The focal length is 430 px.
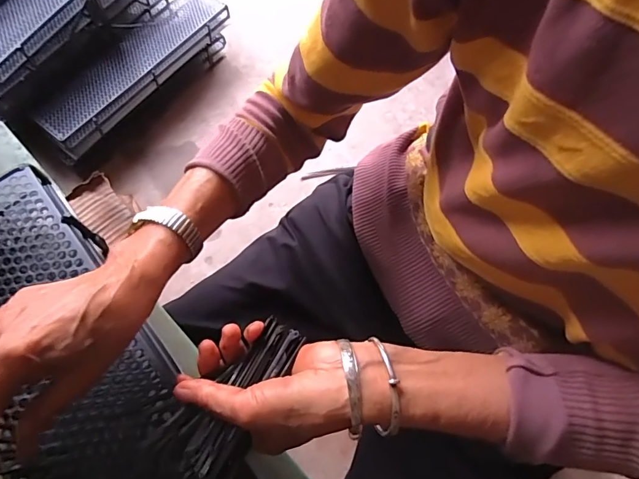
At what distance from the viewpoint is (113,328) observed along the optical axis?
27.4 centimetres

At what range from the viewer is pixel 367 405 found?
0.857 ft

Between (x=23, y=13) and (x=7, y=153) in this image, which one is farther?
(x=23, y=13)

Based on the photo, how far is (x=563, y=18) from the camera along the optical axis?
7.36 inches

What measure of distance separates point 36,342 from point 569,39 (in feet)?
1.034

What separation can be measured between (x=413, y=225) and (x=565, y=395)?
0.595 feet

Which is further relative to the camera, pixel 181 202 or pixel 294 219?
pixel 294 219

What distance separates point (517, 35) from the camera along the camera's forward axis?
22.0 centimetres

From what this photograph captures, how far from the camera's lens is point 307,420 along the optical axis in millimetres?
261

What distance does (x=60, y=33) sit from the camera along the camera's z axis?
40.82 inches

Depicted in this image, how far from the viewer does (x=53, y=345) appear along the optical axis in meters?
0.252

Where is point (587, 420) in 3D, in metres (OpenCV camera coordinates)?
(0.159, 0.108, 0.272)

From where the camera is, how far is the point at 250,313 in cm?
54.5

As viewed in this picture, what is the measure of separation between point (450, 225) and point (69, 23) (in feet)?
3.776

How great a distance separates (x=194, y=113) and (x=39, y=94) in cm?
41.3

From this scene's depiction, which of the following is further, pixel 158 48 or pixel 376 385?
pixel 158 48

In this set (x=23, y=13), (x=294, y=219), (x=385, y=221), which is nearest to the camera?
(x=385, y=221)

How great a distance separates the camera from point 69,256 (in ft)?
1.267

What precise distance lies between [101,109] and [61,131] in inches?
4.48

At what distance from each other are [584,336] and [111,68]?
1.241 m

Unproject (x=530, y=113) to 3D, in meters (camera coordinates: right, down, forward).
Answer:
(0.102, -0.062, 0.221)

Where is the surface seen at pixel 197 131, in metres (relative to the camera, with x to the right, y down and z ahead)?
(-0.366, -0.321, 1.263)

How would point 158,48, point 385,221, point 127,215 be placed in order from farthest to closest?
point 158,48
point 127,215
point 385,221
